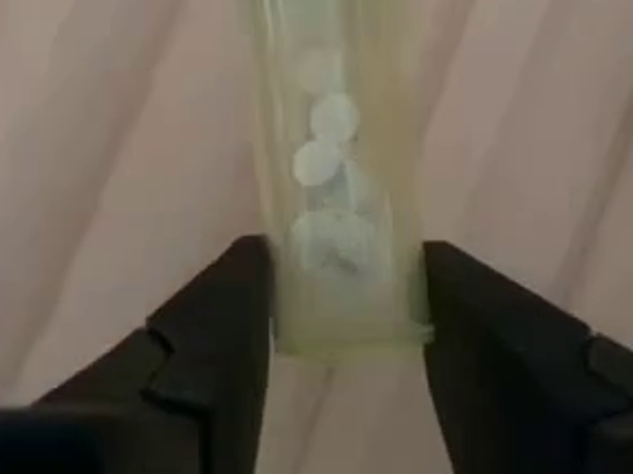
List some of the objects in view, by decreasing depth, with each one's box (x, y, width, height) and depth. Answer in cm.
1. white pill: [293, 46, 51, 49], 9.3 cm
2. white pill: [291, 209, 88, 71], 9.3 cm
3. white pill: [309, 93, 51, 53], 9.2 cm
4. white pill: [293, 139, 51, 48], 9.2 cm

